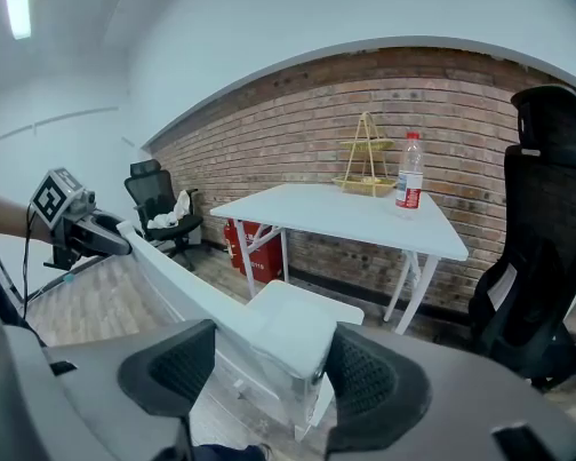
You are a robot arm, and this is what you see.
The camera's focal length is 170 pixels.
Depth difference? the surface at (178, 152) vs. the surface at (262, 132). 57.9 centimeters
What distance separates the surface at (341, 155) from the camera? 88.6 centimeters
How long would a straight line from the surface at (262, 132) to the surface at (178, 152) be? 121.9 centimeters
